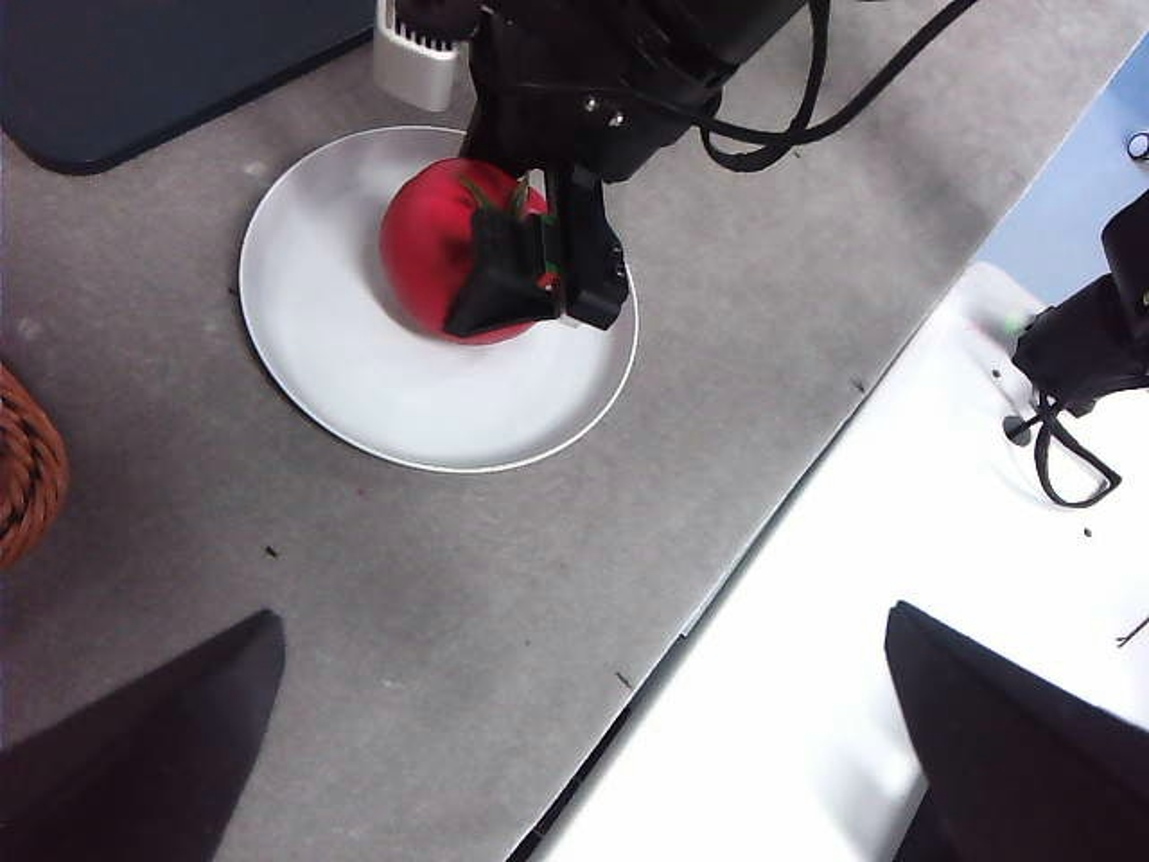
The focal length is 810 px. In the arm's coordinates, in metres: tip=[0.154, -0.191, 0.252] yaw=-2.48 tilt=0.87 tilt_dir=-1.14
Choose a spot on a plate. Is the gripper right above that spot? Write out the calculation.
Plate: pixel (424, 403)
Going straight down, the gripper lands at: (438, 773)
Gap right in the image ≈ -0.021 m
Gap up in the image ≈ 0.157 m
Image right, in the arm's axes = (cos(yaw), sin(yaw)) = (cos(-2.48), sin(-2.48)) = (-0.789, -0.614)
Image up, in the arm's axes = (-sin(yaw), cos(yaw)) = (0.614, -0.789)
Move = gap right × image right + gap up × image up = -0.021 × (-0.789, -0.614) + 0.157 × (0.614, -0.789) = (0.113, -0.111) m
Target = tip + move = (0.154, -0.191) + (0.113, -0.111) = (0.267, -0.302) m
Distance to move = √(0.113² + (-0.111)²) = 0.158 m
Lined up (within 0.02 m)? 0.158 ≥ 0.02, so no
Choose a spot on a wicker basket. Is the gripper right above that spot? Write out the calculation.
Wicker basket: pixel (33, 462)
Going straight down, the gripper lands at: (438, 773)
Gap right in the image ≈ -0.144 m
Gap up in the image ≈ 0.084 m
Image right, in the arm's axes = (cos(yaw), sin(yaw)) = (cos(-2.48), sin(-2.48)) = (-0.789, -0.614)
Image up, in the arm's axes = (-sin(yaw), cos(yaw)) = (0.614, -0.789)
Move = gap right × image right + gap up × image up = -0.144 × (-0.789, -0.614) + 0.084 × (0.614, -0.789) = (0.165, 0.022) m
Target = tip + move = (0.154, -0.191) + (0.165, 0.022) = (0.319, -0.169) m
Distance to move = √(0.165² + 0.022²) = 0.166 m
Lined up (within 0.02 m)? 0.166 ≥ 0.02, so no
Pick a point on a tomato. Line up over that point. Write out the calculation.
Tomato: pixel (424, 232)
Going straight down, the gripper lands at: (438, 773)
Gap right in the image ≈ -0.030 m
Gap up in the image ≈ 0.206 m
Image right, in the arm's axes = (cos(yaw), sin(yaw)) = (cos(-2.48), sin(-2.48)) = (-0.789, -0.614)
Image up, in the arm's axes = (-sin(yaw), cos(yaw)) = (0.614, -0.789)
Move = gap right × image right + gap up × image up = -0.030 × (-0.789, -0.614) + 0.206 × (0.614, -0.789) = (0.150, -0.144) m
Target = tip + move = (0.154, -0.191) + (0.150, -0.144) = (0.304, -0.335) m
Distance to move = √(0.150² + (-0.144)²) = 0.208 m
Lined up already (within 0.02 m)? 0.208 ≥ 0.02, so no
